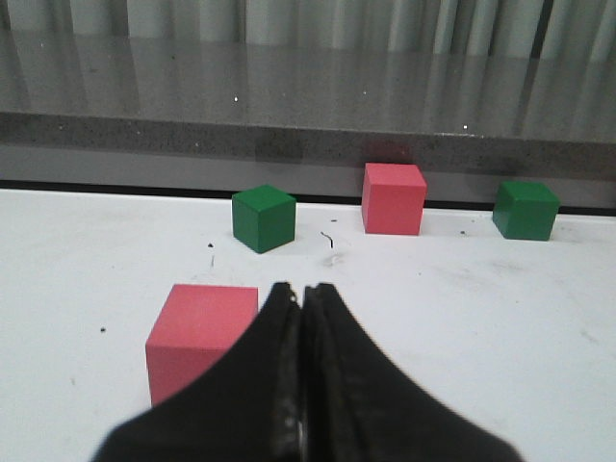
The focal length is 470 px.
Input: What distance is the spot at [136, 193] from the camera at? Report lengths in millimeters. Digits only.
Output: 588
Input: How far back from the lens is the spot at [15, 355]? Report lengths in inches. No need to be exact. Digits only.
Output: 13
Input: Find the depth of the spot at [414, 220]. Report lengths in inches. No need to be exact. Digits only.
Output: 20
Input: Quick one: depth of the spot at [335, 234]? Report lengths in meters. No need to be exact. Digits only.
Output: 0.52
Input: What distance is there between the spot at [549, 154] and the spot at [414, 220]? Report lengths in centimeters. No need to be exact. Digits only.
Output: 18
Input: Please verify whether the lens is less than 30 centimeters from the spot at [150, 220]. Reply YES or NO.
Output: NO
